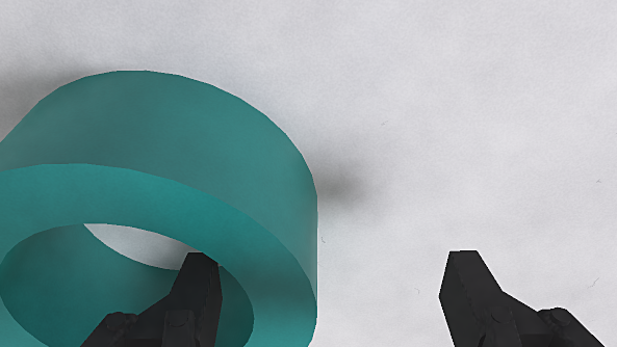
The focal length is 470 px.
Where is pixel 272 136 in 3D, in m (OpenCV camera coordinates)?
(-0.012, -0.012, 0.150)

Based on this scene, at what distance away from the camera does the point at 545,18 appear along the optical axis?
0.437ft

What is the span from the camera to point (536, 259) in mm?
196

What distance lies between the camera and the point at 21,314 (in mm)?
150

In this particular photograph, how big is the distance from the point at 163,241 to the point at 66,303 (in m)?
0.042

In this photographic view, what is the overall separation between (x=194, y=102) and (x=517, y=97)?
0.331 ft

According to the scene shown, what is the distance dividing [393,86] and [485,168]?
0.048 m

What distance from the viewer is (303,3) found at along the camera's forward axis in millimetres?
132

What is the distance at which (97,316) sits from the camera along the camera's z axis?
0.576ft

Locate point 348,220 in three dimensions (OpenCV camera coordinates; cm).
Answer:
(1.6, 1.9, 18.4)

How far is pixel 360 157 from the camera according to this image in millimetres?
165

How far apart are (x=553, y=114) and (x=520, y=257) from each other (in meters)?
0.069

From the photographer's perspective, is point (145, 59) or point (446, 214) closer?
point (145, 59)

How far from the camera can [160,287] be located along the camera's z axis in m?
0.197

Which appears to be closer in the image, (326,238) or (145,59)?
(145,59)

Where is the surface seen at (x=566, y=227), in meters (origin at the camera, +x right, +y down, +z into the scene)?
(0.101, 0.021, 0.184)

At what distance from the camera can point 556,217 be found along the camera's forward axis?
0.594 feet

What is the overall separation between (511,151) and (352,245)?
0.071m

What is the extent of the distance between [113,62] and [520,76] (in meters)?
0.125

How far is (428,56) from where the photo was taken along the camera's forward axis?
0.141 meters
